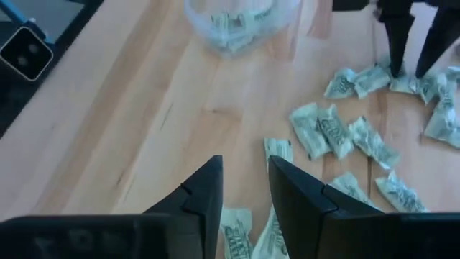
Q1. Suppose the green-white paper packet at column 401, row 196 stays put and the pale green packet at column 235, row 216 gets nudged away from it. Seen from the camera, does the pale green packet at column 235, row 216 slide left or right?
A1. left

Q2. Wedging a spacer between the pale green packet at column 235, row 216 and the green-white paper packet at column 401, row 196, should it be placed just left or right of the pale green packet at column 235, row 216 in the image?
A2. right

